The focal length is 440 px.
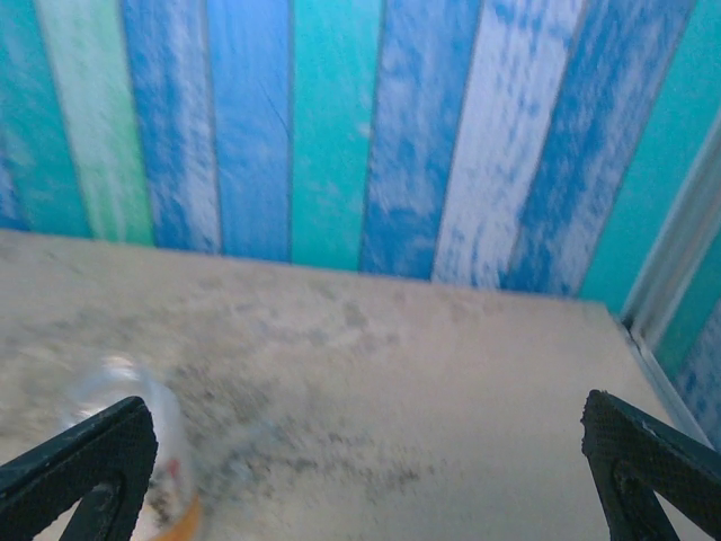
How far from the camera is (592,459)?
9.2 cm

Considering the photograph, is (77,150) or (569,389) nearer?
(569,389)

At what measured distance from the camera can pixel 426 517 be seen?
31.1 cm

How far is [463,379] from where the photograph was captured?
0.43 meters

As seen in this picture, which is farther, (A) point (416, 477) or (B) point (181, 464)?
(A) point (416, 477)

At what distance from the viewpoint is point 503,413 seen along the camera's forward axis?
0.40 meters

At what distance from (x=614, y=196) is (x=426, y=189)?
215mm

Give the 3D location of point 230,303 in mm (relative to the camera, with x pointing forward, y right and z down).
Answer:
(502, -148, 41)

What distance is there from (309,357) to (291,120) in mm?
269

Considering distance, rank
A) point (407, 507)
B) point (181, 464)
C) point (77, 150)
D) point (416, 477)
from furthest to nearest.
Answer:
point (77, 150) > point (416, 477) > point (407, 507) > point (181, 464)

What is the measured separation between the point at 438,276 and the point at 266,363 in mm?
261

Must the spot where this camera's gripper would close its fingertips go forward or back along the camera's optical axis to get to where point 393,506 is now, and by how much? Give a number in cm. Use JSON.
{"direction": "forward", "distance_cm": 22.1}

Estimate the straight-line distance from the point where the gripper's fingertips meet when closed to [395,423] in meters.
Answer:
0.30

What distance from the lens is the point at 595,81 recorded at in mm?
449

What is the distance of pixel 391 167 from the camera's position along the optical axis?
519 millimetres

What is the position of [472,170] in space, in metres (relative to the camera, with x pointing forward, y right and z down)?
(0.510, 0.129, -0.112)

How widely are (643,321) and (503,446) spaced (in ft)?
0.99

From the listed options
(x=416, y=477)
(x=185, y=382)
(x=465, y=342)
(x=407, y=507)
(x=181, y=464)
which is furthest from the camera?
(x=465, y=342)

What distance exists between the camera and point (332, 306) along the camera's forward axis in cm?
51.2

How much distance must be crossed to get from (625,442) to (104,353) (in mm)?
454

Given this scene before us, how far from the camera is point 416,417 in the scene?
15.17 inches

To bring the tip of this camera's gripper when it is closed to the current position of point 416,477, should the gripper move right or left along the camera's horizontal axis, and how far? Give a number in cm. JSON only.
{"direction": "right", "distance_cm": 4.1}

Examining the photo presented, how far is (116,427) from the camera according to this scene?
0.08 m

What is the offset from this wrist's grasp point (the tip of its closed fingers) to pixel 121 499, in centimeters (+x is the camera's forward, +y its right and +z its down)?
(-1.2, -4.7, 1.2)

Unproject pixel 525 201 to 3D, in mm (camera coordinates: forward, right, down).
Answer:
(519, 194, -79)

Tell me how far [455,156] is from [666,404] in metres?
0.33

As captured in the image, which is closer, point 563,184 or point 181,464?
point 181,464
